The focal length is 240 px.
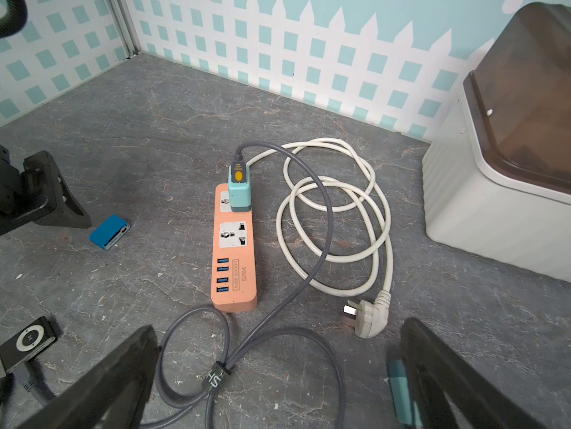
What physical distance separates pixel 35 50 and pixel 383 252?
792mm

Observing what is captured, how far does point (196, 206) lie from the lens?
354mm

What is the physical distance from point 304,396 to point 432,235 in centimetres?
25.2

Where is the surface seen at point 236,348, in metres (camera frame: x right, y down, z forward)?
(-0.053, 0.131, 0.252)

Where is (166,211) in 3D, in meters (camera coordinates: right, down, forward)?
(-0.178, -0.005, 0.346)

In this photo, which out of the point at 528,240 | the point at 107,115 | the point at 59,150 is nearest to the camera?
the point at 528,240

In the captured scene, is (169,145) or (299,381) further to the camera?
(169,145)

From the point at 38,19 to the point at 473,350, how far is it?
0.921 metres

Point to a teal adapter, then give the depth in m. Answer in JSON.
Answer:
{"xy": [239, 190], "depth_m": 0.280}

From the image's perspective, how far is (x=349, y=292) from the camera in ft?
0.955

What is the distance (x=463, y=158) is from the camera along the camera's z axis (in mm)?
284

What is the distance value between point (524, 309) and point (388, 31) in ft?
1.449

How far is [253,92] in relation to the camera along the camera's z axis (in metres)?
0.540

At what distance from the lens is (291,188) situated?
14.97 inches

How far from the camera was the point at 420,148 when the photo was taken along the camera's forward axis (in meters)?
0.466

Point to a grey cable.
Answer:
(330, 223)

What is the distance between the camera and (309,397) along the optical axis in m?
0.239

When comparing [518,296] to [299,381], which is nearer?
[299,381]

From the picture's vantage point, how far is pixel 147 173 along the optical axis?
1.254ft

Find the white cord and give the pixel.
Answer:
(369, 222)
